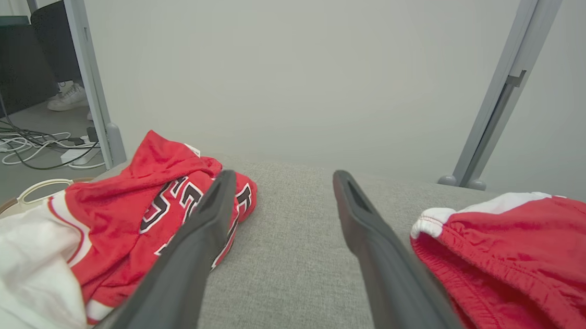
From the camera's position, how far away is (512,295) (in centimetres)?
16.2

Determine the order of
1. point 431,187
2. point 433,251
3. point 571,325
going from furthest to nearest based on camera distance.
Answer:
point 431,187, point 433,251, point 571,325

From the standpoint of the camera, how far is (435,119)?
574mm

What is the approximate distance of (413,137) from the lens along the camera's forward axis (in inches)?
23.63

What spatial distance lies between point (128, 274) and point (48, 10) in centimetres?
174.6

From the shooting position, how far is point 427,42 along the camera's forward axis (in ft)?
1.663

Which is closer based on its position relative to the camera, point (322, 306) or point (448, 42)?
point (322, 306)

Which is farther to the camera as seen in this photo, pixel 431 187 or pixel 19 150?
pixel 19 150

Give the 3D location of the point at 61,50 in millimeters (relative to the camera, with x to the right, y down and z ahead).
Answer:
(-1244, -615, 1302)

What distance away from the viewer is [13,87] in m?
1.287

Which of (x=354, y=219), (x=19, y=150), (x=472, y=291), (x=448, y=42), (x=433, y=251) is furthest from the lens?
(x=19, y=150)

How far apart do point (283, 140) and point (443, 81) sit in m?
0.386

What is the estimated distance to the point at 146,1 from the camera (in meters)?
0.567

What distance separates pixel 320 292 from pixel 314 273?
17 millimetres

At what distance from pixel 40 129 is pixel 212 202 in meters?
1.657

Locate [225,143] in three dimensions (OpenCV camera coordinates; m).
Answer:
(-0.185, -0.057, 0.703)

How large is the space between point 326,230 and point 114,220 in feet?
0.588

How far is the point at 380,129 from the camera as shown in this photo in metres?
0.606

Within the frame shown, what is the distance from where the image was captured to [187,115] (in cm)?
68.5

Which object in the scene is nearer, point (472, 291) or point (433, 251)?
point (472, 291)

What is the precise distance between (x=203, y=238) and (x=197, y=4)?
63.7cm

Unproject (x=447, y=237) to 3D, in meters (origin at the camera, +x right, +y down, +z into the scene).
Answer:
(0.114, 0.054, 0.188)

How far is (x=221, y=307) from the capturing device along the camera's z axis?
175mm
